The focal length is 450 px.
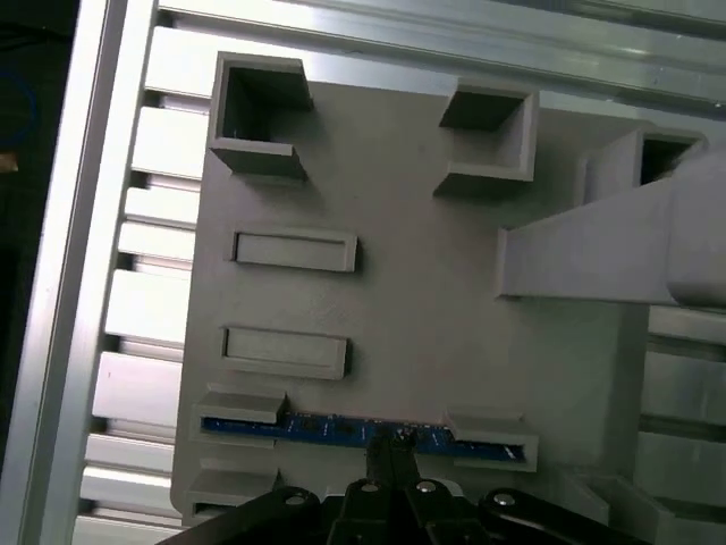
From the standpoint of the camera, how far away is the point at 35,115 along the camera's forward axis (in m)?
1.030

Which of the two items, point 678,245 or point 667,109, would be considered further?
point 667,109

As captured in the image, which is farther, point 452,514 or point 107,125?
point 107,125

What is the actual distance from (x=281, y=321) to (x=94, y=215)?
0.344 feet

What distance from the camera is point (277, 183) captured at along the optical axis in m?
0.210

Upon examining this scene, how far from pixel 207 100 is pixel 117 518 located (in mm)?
206

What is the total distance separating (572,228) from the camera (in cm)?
13.8

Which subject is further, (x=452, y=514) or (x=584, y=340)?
(x=584, y=340)

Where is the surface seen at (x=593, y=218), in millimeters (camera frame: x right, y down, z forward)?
(64, -17, 123)

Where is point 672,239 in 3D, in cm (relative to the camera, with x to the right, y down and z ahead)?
(6.0, -0.8, 8.6)

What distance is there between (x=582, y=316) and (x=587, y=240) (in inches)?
3.96

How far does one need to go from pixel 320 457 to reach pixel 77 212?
16.4 centimetres

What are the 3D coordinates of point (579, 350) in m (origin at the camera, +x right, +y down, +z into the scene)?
(0.103, 0.034, 0.213)

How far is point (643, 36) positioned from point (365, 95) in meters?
0.143

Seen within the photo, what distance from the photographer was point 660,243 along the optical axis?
0.091 metres

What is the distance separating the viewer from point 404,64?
219 millimetres

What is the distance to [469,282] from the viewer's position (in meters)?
0.211

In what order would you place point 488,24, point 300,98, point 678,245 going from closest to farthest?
1. point 678,245
2. point 300,98
3. point 488,24

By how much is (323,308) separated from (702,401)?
194 mm

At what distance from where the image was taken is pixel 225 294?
208 mm

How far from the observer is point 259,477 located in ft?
0.667

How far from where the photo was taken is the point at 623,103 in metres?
0.222

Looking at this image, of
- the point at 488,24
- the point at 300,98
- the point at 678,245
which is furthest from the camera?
the point at 488,24
